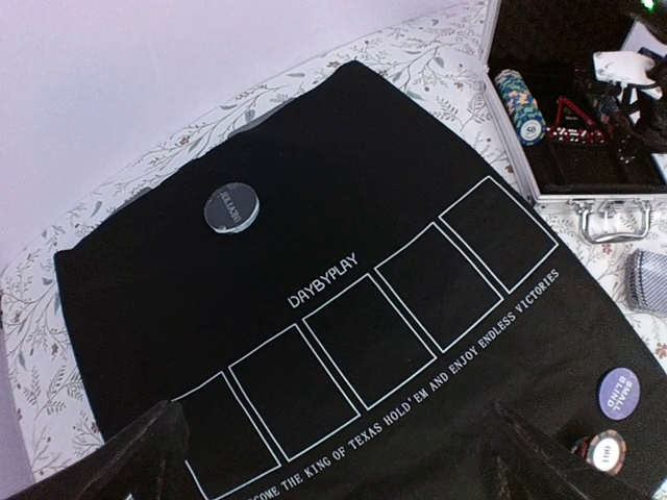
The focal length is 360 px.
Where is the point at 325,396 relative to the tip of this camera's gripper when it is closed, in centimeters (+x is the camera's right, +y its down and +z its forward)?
(-0.4, 6.8, 17.2)

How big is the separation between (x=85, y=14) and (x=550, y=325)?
54.9 centimetres

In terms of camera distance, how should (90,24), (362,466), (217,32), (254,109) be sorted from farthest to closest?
(254,109)
(217,32)
(90,24)
(362,466)

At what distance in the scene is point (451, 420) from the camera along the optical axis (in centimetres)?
24.4

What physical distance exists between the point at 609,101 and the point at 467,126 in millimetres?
214

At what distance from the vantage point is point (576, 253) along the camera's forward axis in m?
0.295

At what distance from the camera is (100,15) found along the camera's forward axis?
27.0 cm

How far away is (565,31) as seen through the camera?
1.061 feet

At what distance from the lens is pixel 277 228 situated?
34.3cm

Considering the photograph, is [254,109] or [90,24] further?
[254,109]

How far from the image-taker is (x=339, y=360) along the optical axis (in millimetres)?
278

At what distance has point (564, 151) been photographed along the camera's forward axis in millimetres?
341

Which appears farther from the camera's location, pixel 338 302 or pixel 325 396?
pixel 338 302

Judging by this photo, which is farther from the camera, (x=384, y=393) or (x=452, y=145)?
(x=452, y=145)

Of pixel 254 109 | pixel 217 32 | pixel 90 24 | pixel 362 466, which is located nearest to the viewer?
pixel 362 466

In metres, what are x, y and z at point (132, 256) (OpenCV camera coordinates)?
(-0.218, 0.012, 0.350)

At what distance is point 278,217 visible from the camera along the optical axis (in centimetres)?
35.0

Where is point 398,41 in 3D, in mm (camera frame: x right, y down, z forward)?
(106, -321, 487)

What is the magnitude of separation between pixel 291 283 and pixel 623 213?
14.56 inches

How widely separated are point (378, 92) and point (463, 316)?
0.280 meters

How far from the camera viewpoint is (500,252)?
11.59 inches

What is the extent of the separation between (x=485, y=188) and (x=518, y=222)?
4.7 cm

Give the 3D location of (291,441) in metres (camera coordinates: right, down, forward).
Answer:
(-0.031, 0.154, 0.251)

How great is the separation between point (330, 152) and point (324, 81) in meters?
0.124

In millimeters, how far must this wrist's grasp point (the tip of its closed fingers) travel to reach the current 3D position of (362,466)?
186

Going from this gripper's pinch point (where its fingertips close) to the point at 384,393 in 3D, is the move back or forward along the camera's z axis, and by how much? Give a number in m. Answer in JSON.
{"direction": "forward", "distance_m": 0.168}

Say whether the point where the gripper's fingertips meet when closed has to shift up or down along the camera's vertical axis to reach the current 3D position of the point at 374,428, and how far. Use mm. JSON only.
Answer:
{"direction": "down", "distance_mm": 90}
